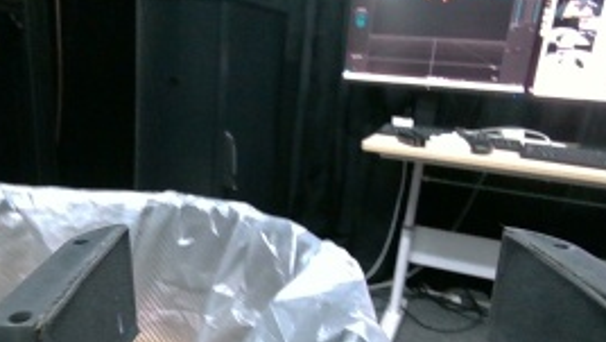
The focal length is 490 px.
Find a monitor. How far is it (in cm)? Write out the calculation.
Location: (444, 30)
Endpoints: (349, 24), (536, 35)
Apparent size = sqrt((536 - 349)^2 + (35 - 24)^2) = 187 px
Physical size: about 59.1 cm
Distance from the camera = focal length * physical size / apparent size = 490 * 59.1 / 187 = 154.9 cm
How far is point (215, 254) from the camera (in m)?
0.272
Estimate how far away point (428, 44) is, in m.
1.627
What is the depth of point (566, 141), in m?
1.693
